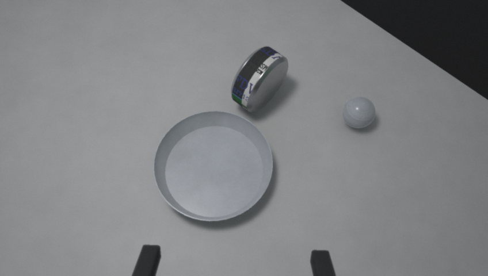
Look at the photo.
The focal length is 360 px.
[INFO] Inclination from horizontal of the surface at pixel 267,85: 90 degrees
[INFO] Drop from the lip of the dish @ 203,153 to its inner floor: 2.4 centimeters
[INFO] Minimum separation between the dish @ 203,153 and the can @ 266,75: 1.1 centimeters
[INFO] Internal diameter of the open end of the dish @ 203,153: 14.3 centimeters
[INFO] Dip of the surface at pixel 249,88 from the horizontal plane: 53 degrees
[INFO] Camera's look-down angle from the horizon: 63 degrees
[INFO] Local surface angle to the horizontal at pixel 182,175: 0 degrees
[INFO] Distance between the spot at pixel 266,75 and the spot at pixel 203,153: 13.0 centimeters
